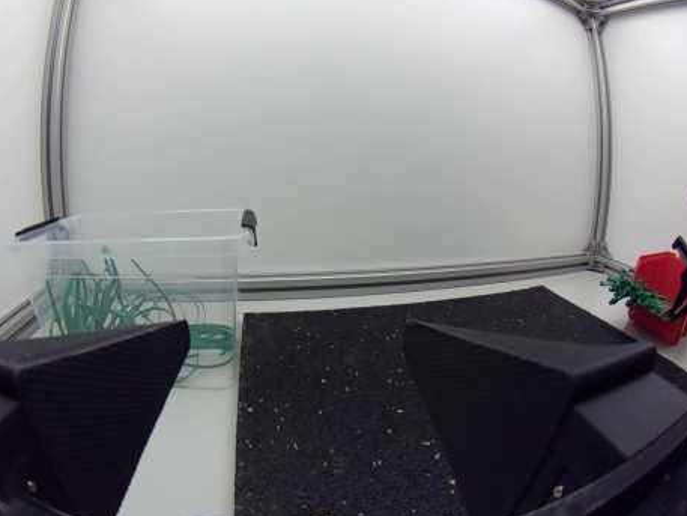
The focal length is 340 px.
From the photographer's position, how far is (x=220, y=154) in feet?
1.794

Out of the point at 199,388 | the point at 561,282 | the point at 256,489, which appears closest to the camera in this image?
the point at 256,489

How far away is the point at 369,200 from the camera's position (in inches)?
25.20

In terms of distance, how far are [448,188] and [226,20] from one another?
544 millimetres

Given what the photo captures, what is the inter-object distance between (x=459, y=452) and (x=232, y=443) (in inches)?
9.87

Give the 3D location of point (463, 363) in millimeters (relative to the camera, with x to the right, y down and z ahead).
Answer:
(32, 27, 83)

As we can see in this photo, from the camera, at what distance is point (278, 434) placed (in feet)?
0.886

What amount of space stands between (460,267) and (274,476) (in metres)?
0.585

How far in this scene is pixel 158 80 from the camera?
47.7 cm

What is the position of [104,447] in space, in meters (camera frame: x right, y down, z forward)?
(-0.053, 0.046, 0.056)

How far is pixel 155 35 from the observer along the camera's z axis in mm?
447

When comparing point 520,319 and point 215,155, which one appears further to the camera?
point 215,155

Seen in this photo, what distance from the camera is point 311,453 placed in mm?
251

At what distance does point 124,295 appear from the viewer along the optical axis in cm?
27.7

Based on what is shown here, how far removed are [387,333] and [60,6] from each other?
82.4cm

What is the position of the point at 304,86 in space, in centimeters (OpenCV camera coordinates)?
(-6.3, -30.4, 54.9)

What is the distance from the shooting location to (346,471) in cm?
23.5

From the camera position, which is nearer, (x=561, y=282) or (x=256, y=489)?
(x=256, y=489)

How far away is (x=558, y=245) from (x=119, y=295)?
0.975m

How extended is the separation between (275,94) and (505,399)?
0.591 metres

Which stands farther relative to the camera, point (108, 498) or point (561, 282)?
point (561, 282)

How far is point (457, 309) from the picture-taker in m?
0.549

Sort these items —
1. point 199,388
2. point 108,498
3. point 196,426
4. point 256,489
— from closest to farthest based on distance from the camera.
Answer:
point 108,498
point 256,489
point 196,426
point 199,388
